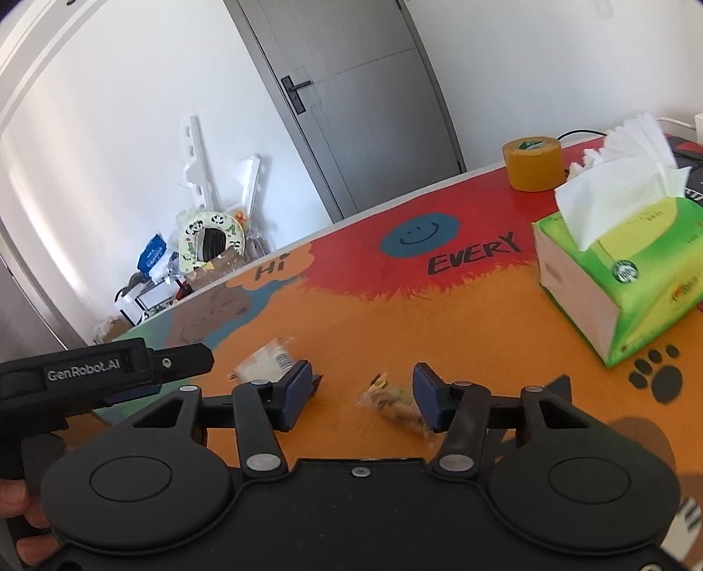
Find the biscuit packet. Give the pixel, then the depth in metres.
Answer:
(264, 363), 0.249 metres

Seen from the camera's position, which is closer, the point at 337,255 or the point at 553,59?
the point at 337,255

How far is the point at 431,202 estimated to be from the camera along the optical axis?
421mm

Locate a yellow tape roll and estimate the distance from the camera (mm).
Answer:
(532, 165), 328 mm

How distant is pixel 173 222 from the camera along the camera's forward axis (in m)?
1.779

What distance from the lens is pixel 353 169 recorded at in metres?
1.761

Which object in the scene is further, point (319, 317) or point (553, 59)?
point (553, 59)

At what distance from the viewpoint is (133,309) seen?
6.363 feet

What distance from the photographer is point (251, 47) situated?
1308mm

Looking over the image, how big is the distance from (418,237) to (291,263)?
6.96 inches

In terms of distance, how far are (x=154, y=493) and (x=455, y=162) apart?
2.017m

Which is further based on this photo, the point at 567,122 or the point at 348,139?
the point at 348,139

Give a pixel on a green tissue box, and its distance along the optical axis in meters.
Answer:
(624,281), 0.126 meters

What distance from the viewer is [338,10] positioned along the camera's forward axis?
1250 mm

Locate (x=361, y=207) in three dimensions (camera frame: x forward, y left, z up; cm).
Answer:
(188.8, -0.3, 48.8)

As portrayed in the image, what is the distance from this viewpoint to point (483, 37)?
32.68 inches

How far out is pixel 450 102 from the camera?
4.871 feet

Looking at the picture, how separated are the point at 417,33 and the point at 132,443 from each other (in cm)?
192.6

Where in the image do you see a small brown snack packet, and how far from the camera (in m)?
(396, 404), 0.187 m

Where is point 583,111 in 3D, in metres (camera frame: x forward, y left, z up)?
(0.592, -0.558, 0.450)

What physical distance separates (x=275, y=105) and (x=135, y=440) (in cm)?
182.2
